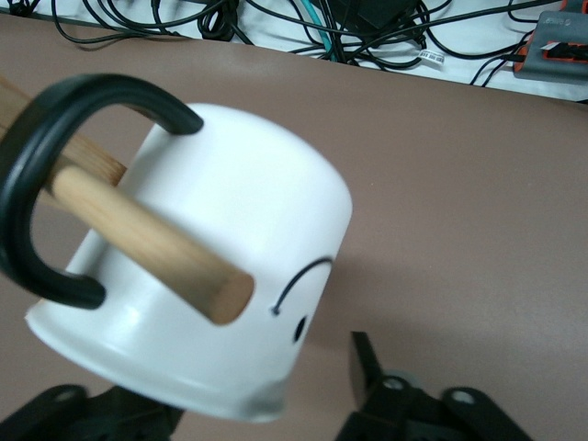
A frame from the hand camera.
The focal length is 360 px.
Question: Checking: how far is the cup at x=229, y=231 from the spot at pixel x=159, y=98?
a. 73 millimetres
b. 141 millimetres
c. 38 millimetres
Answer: c. 38 millimetres

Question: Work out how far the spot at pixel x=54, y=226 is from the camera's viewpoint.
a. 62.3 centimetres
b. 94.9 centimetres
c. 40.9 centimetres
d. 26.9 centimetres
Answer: c. 40.9 centimetres

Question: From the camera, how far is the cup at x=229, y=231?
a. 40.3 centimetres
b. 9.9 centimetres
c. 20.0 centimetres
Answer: b. 9.9 centimetres

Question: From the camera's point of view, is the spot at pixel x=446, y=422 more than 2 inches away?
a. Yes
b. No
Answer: a. Yes

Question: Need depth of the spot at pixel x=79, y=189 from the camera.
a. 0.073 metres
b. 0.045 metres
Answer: a. 0.073 metres

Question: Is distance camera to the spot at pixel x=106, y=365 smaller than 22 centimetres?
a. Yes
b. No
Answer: a. Yes

